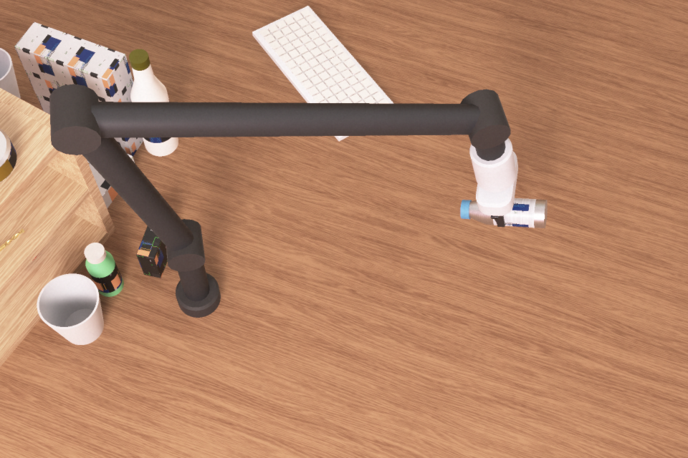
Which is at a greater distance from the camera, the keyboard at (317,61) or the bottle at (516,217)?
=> the keyboard
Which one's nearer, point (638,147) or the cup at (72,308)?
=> the cup at (72,308)
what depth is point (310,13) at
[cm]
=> 164 centimetres
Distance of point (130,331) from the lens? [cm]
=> 132 centimetres
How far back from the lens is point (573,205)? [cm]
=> 146 centimetres
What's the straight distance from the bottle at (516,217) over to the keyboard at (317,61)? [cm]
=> 54 centimetres
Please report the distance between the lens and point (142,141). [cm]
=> 150 centimetres
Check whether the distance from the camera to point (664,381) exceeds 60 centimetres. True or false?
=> true
